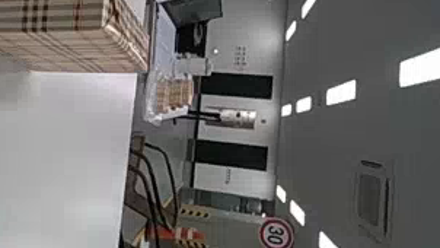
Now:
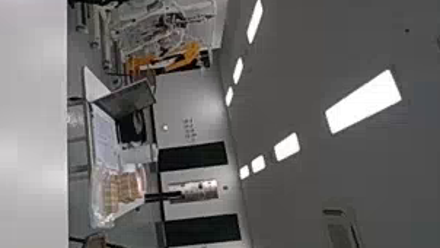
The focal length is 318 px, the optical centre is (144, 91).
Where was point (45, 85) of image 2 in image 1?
out of view
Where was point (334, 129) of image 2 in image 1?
[405, 82]
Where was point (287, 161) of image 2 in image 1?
[337, 107]
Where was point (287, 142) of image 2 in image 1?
[343, 88]
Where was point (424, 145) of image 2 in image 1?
out of view
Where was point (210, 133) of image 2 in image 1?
[261, 65]
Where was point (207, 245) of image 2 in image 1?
[232, 169]
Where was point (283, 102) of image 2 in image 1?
[352, 46]
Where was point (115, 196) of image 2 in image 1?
[167, 98]
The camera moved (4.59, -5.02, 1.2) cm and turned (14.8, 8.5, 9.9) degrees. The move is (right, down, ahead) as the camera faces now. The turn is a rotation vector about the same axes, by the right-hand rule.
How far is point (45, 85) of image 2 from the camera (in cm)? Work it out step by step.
In image 1: out of view, so can't triangulate
Estimated depth ≈ 54.7 cm
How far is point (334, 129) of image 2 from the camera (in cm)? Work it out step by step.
In image 1: (405, 82)
Lens distortion: small
Corrected for the turn = (405, 82) rotated by (-14.8, -8.5, -9.9) degrees = (338, 124)
Parallax in y = 124 - 129 = -5 px, too small to triangulate
Estimated depth ≈ 345.9 cm
